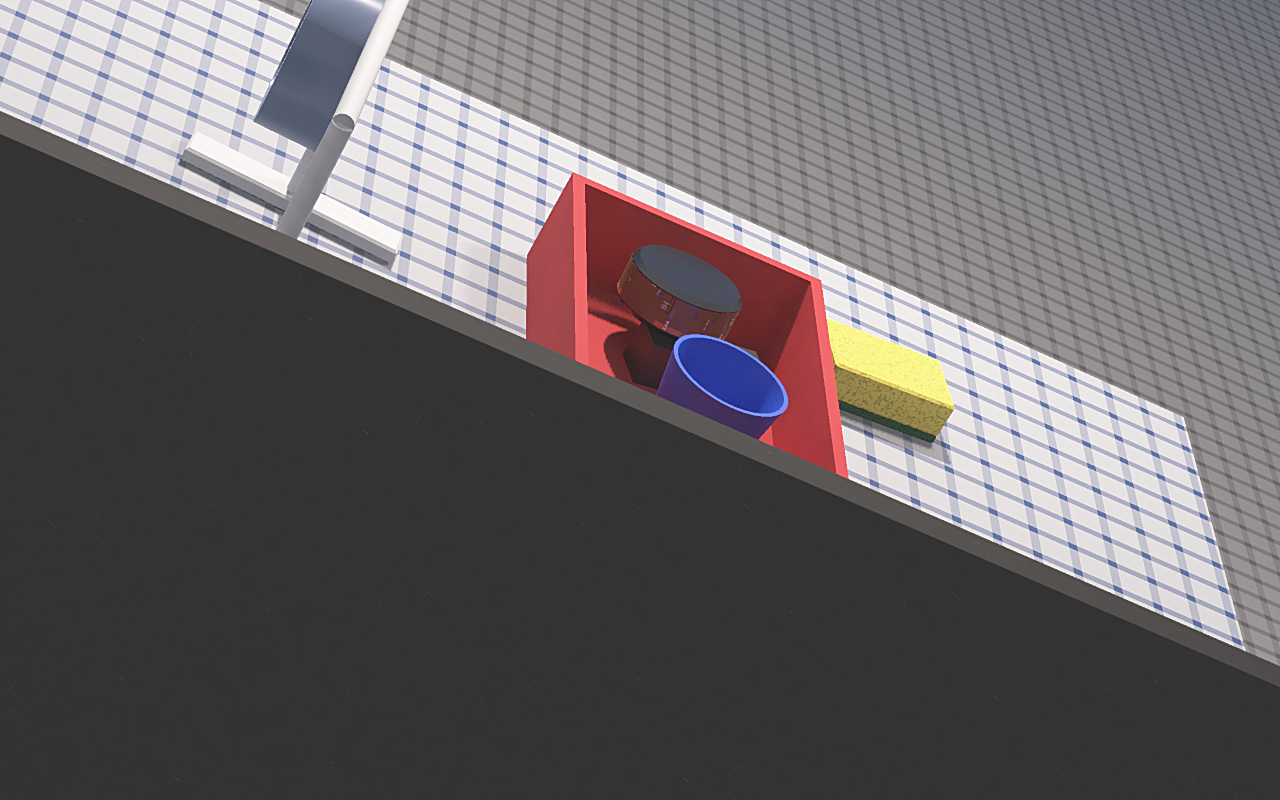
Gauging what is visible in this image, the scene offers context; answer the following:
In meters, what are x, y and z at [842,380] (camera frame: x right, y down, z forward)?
(0.147, -0.014, 2.497)

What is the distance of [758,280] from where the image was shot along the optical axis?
247.9 centimetres

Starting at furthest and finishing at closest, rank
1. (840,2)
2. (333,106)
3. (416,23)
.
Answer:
(840,2)
(416,23)
(333,106)

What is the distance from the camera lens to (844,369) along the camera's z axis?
249.2cm

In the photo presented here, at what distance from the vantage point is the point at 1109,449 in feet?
8.778

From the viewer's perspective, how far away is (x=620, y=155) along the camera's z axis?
468.1 cm

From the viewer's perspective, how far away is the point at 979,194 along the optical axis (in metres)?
5.170

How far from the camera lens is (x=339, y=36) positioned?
7.150 feet

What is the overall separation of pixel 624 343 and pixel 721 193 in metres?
2.323

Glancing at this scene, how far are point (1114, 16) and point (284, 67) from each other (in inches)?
162.26

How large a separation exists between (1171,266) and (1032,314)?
481 mm

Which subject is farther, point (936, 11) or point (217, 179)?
point (936, 11)

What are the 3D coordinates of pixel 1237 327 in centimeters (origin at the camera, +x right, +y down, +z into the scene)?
(90.6, -11.0, 523.0)

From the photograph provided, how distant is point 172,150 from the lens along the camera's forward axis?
92.56 inches

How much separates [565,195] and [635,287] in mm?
95

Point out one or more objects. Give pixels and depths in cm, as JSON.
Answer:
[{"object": "can", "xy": [678, 293], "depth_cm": 237.3}]

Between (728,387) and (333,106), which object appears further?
(728,387)

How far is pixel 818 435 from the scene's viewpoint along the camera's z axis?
7.636 ft
